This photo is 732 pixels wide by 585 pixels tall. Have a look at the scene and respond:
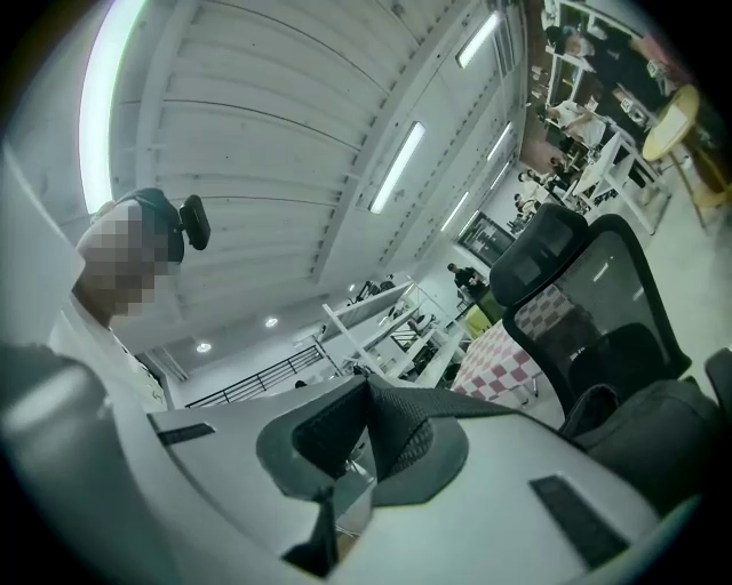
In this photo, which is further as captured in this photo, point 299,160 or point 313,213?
point 313,213

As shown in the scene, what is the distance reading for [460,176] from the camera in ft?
12.121

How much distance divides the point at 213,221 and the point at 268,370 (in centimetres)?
706.2

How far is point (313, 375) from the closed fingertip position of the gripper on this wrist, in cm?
851.9

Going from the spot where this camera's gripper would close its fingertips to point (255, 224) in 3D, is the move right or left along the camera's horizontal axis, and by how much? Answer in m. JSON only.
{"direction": "left", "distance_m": 1.149}

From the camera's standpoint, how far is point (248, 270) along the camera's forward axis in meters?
1.863

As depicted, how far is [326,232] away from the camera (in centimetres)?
233.5

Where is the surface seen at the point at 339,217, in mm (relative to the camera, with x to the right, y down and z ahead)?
(-358, -952, 2124)

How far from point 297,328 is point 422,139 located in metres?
8.556

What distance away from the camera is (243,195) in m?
1.264

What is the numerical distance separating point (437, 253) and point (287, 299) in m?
5.163

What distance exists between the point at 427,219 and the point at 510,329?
4344 millimetres

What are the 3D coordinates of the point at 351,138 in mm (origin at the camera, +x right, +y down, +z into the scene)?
(-163, -1652, 1512)

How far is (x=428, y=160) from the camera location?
8.360 ft

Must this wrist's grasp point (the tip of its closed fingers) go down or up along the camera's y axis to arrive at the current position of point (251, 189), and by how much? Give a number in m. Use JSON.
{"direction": "up", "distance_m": 0.985}

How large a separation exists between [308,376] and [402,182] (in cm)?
797.0

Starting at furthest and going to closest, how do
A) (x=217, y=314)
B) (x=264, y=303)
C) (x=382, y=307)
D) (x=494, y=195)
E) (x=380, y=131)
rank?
(x=494, y=195)
(x=382, y=307)
(x=264, y=303)
(x=217, y=314)
(x=380, y=131)

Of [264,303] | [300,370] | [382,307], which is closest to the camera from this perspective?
[264,303]

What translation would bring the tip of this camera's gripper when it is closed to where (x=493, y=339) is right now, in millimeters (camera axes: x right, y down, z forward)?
(859, 276, 884)

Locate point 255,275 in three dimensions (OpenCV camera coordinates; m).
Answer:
(-1.432, -0.196, 2.005)

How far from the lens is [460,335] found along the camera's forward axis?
2.645 m

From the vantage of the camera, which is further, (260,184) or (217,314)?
(217,314)

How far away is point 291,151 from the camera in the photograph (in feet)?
4.125

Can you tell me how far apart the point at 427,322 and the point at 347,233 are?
187.1cm

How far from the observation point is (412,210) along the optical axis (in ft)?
11.361

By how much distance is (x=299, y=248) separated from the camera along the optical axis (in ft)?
7.274

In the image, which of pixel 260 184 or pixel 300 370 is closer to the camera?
pixel 260 184
